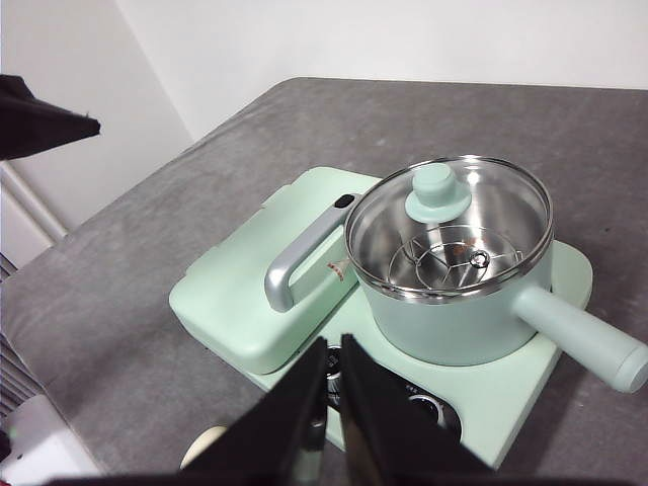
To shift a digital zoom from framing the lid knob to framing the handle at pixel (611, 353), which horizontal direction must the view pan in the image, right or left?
right

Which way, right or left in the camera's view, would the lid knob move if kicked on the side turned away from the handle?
right

